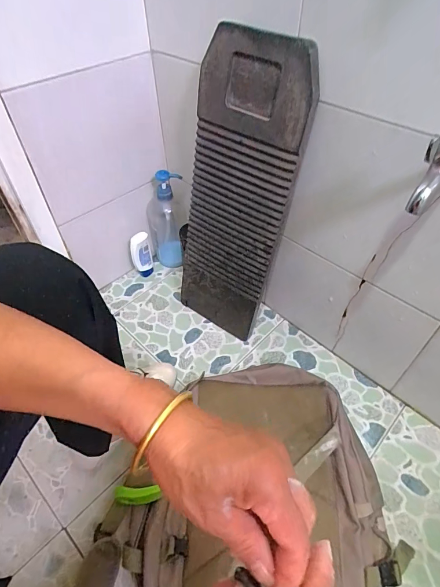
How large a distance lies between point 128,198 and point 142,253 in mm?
130

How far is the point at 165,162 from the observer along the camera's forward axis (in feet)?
3.413

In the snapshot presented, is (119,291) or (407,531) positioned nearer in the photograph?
(407,531)

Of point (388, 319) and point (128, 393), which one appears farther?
point (388, 319)

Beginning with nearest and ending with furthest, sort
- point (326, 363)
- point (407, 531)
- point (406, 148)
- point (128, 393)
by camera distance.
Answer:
point (128, 393)
point (406, 148)
point (407, 531)
point (326, 363)

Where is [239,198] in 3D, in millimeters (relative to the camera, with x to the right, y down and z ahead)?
(35, -166, 624)

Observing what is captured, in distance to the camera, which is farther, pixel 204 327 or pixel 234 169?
pixel 204 327

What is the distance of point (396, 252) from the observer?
53.7 centimetres

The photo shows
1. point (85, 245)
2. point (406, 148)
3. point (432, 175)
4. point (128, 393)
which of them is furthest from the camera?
point (85, 245)

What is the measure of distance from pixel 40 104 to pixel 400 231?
0.846 m

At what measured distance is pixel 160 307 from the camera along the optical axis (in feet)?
2.825

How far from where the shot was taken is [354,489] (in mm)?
556

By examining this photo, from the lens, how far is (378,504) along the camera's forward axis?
56.7cm

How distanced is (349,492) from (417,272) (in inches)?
13.99

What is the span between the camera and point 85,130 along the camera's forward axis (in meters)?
0.887

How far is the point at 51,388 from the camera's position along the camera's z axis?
0.227 m

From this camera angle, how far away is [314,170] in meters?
0.551

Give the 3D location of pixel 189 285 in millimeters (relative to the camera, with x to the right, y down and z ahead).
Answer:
(-69, -19, 813)

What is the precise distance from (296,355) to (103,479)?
44.4 cm

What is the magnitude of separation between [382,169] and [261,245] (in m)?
0.224

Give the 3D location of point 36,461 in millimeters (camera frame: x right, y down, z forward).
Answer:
(-327, 299, 636)

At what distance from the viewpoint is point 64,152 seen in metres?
0.943

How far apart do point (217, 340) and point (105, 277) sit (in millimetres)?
359
